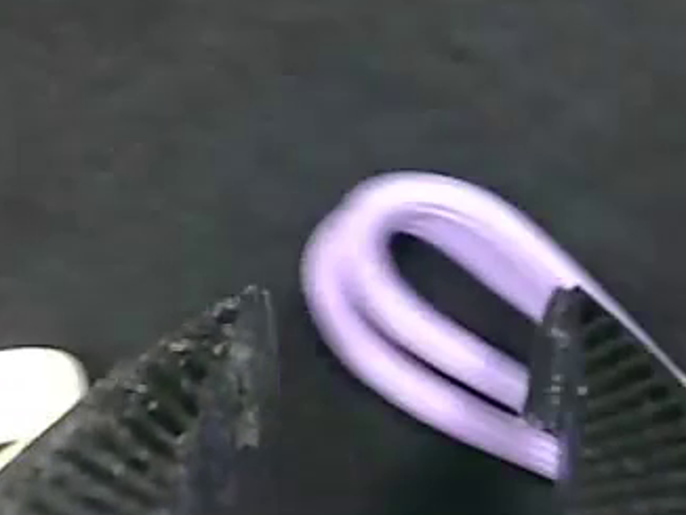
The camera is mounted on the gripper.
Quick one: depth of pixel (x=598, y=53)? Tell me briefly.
Close to 14.9 cm.
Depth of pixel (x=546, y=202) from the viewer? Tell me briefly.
15.3 cm.
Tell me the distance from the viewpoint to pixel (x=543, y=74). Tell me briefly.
It's 14.8 cm away.
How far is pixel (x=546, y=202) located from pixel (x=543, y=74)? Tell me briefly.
Somewhere around 2.0 cm.
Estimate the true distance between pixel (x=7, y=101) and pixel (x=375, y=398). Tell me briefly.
Estimated: 7.2 cm.
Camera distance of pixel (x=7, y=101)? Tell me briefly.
Around 13.6 cm.
